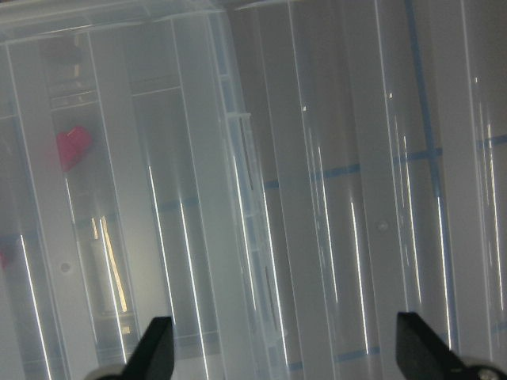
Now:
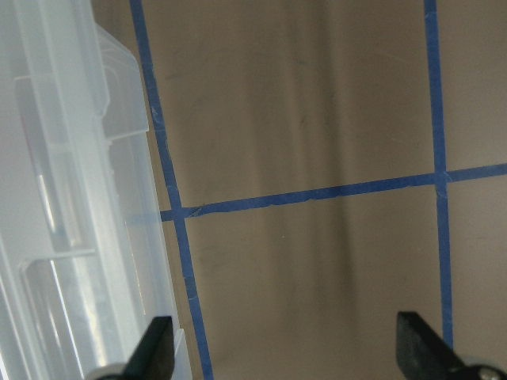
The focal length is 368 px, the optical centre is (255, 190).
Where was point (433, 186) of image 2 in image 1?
[426, 160]
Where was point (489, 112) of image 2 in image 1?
[459, 105]
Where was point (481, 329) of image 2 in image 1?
[472, 268]
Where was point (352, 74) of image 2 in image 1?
[364, 84]
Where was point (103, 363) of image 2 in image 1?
moved
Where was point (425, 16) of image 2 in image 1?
[410, 43]
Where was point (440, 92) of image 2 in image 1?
[424, 93]
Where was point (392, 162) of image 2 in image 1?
[396, 144]
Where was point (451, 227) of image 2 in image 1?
[442, 190]
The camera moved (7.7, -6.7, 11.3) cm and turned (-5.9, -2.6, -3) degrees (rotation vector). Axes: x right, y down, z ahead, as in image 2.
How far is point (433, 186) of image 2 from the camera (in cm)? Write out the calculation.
Same point in image 1: (426, 160)
Lens distortion: small
Without the rotation = (426, 160) rotated by (5.9, 2.6, 3) degrees = (452, 130)
Shift in y = 130 - 186 = -56 px
Pixels from centre = 130 - 190 = -60 px
Depth = (focal length * move down - pixels from centre * move ahead) / shift = (368 * (-6.7) - (-60) * 11.3) / (-56) = (-2465.6 - (-678)) / (-56) = -1787.6 / (-56) = 31.9 cm
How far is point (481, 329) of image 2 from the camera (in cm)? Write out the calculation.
Same point in image 1: (472, 268)
Lens distortion: small
Without the rotation = (472, 268) rotated by (5.9, 2.6, 3) degrees = (487, 242)
Shift in y = 242 - 329 = -87 px
Pixels from centre = 242 - 190 = 52 px
Depth = (focal length * move down - pixels from centre * move ahead) / shift = (368 * (-6.7) - 52 * 11.3) / (-87) = (-2465.6 - 587.6) / (-87) = -3053.2 / (-87) = 35.1 cm
